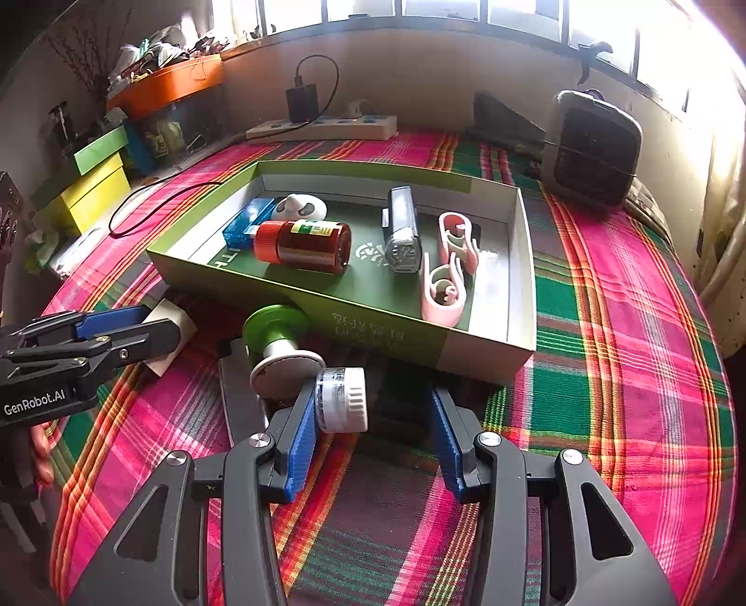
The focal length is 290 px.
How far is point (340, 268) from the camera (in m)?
0.17
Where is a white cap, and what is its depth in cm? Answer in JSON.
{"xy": [340, 388], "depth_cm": 10.5}
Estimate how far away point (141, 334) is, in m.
0.11
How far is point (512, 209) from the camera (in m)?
0.20
